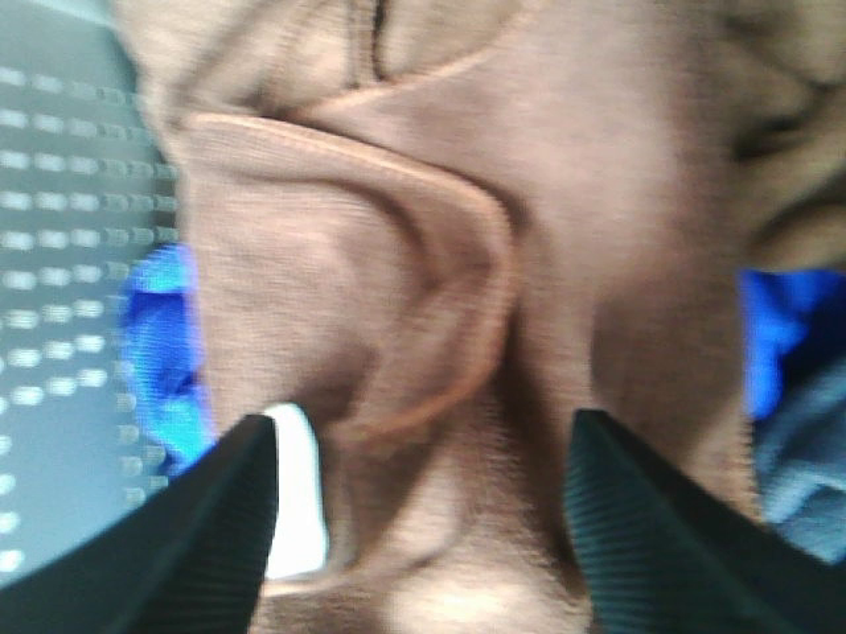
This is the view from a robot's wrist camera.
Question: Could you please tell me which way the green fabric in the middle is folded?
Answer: The fabric in the middle is brown, not green.

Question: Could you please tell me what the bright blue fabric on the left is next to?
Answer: It is between the perforated grey surface and the brown fabric.

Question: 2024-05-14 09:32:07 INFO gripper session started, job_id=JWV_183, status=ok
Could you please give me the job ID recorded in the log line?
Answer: JWV_183

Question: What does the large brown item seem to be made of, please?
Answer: It seems to be made of soft woven or knitted fabric.

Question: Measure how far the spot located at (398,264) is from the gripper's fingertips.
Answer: about 2.0 inches

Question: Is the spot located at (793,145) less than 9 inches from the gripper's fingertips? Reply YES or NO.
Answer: YES

